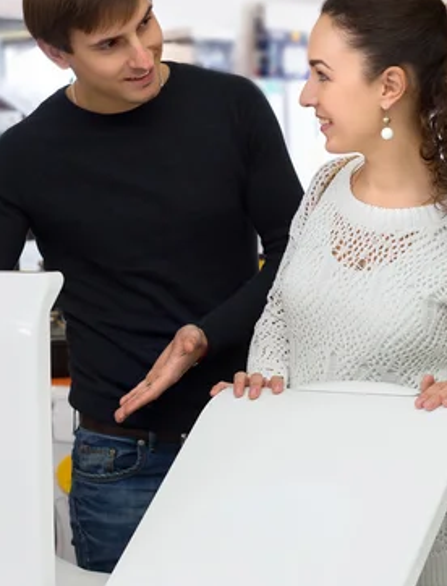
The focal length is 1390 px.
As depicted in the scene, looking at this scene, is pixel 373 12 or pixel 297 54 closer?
pixel 373 12

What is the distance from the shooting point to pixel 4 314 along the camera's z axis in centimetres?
167

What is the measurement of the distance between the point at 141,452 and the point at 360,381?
54cm

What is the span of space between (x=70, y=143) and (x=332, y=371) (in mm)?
643

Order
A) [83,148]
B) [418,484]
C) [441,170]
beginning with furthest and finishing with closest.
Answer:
[83,148], [441,170], [418,484]

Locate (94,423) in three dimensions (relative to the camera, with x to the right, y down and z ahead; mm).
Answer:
(-219, 221, 2357)

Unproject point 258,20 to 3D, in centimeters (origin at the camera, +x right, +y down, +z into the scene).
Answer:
(35, -275, 1419)

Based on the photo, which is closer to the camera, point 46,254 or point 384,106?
point 384,106

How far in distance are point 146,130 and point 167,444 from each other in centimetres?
52

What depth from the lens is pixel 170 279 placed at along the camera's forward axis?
2261mm

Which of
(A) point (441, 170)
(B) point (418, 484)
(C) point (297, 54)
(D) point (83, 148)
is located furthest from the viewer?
(C) point (297, 54)

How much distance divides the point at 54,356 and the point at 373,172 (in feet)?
6.47

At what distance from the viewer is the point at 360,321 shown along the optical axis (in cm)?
190

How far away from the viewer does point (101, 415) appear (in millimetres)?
2337

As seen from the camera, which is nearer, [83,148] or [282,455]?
[282,455]

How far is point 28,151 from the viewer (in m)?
2.31

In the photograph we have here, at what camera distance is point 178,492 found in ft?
5.75

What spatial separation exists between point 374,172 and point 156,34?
472 mm

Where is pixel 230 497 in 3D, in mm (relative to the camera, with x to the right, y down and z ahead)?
(9, 251, 1704)

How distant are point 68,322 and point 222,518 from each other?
2.61 ft

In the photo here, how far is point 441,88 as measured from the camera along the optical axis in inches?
76.5

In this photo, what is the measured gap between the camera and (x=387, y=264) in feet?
6.21

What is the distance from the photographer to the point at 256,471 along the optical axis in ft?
5.62
